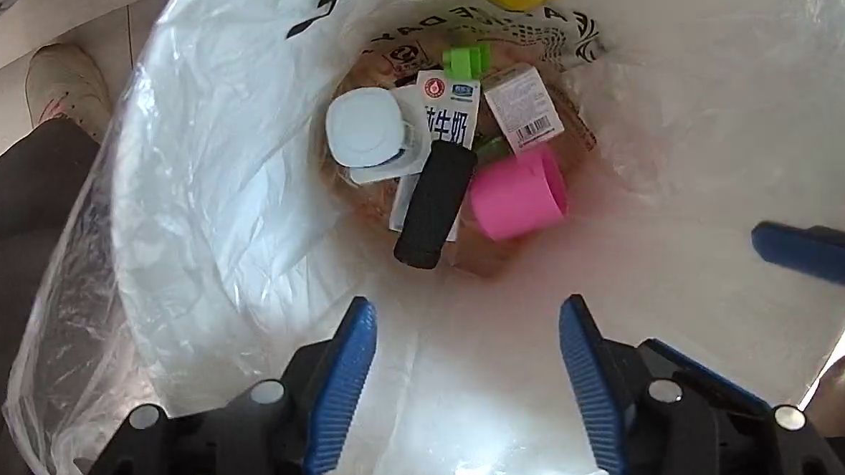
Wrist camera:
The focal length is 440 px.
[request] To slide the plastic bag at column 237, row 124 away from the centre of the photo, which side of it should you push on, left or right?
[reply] Right
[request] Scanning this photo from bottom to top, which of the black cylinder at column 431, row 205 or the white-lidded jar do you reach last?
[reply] The white-lidded jar
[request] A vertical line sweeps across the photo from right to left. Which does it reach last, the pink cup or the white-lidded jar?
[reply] The white-lidded jar
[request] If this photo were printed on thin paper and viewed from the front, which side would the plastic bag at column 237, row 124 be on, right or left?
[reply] Left
